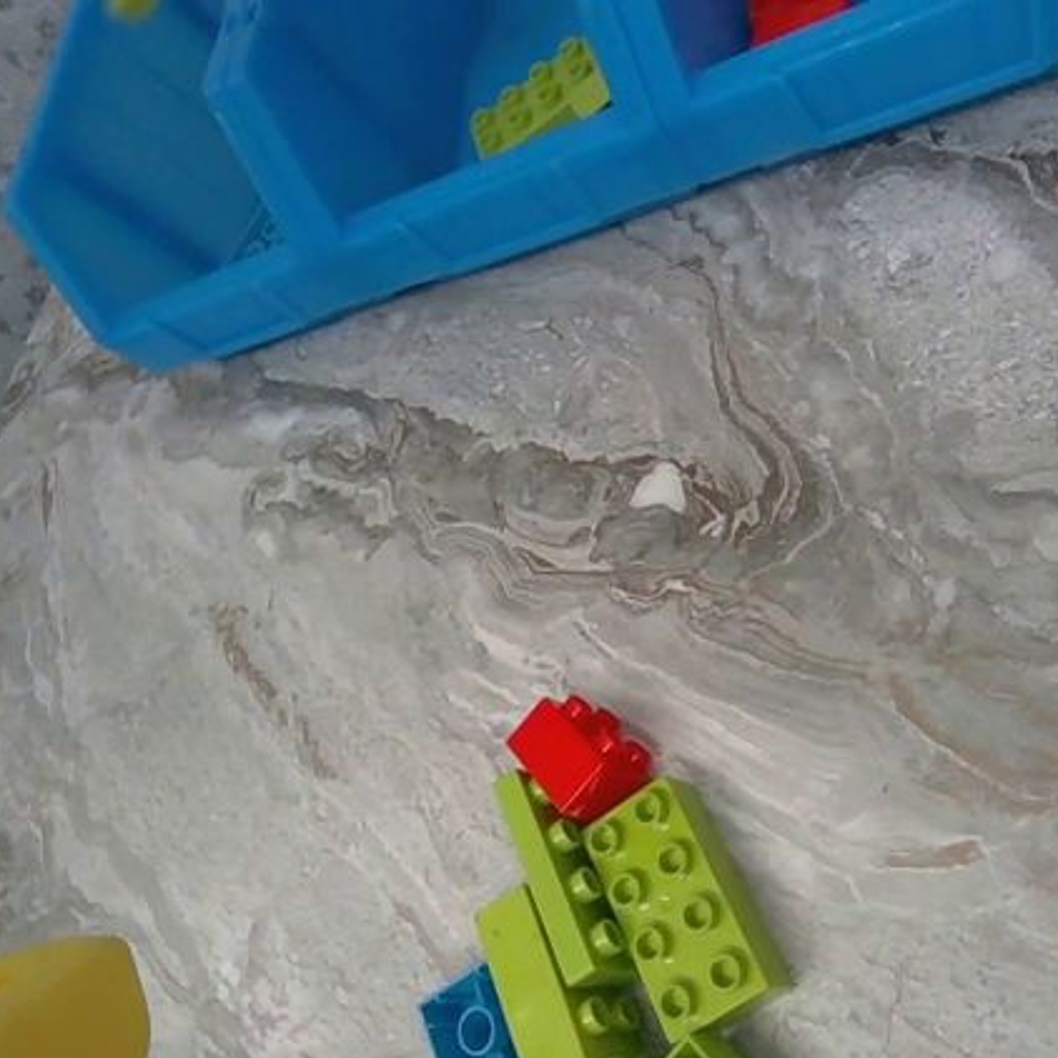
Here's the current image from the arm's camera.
How wide is the lime green brick at pixel (x=705, y=953), for grasping purposes?
Answer:
~3.5 cm.
How wide do my fingers need to spread to hold the small red studded plastic brick at pixel (x=572, y=750)?
Answer:
~3.0 cm.
Looking at this photo, what's the depth of the small red studded plastic brick at pixel (x=572, y=750)?
Answer:
~28.3 cm.
Determine the length of the lime green brick at pixel (x=705, y=953).
Answer:
~6.3 cm.
Which is closest to the camera between the lime green brick at pixel (x=705, y=953) and the bright blue rectangular plastic tray at pixel (x=272, y=201)?
Answer:
The lime green brick.
